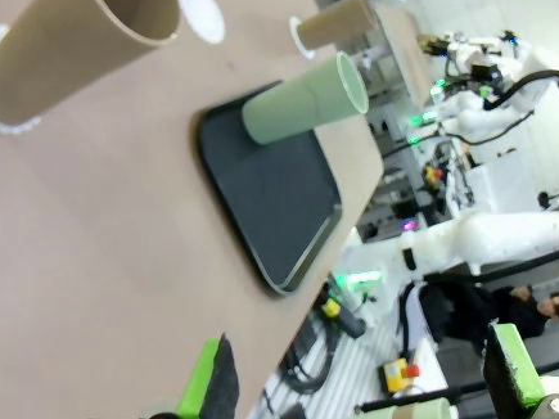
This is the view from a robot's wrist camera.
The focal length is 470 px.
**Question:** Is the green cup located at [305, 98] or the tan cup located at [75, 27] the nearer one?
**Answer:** The tan cup

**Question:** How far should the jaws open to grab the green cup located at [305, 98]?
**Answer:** 0.071 m

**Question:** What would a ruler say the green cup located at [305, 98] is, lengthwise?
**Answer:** 0.173 m

